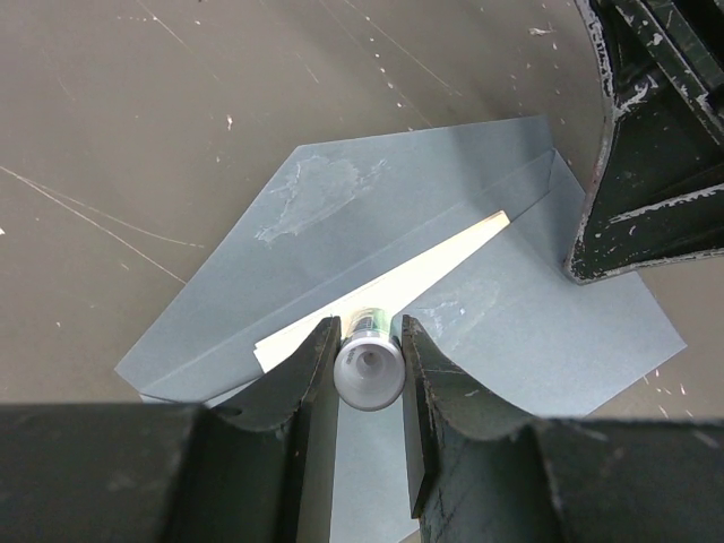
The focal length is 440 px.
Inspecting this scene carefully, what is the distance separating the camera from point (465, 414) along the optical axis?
0.072 meters

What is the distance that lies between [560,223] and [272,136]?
141 millimetres

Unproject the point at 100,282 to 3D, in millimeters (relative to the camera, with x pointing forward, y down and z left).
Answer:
(195, 4, 119)

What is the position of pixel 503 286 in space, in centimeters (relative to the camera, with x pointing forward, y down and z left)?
(20.0, 0.7, -6.2)

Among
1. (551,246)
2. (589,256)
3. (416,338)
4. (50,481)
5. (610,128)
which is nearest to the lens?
(50,481)

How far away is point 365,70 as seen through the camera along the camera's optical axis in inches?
8.44

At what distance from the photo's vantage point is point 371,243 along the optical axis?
7.86 inches

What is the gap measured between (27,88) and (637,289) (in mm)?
301

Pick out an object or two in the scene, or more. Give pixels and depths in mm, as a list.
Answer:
- cream letter (436, 263): 200 mm
- blue-grey envelope (532, 328): 198 mm

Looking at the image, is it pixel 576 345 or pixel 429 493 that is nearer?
pixel 429 493

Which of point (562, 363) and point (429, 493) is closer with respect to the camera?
point (429, 493)

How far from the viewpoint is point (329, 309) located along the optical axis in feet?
0.642

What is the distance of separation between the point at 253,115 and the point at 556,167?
0.146m

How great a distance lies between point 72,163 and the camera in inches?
7.96

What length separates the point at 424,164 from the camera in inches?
7.64

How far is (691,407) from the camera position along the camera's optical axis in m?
0.198

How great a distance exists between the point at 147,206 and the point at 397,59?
138 millimetres

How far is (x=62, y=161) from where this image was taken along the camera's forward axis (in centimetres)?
20.2
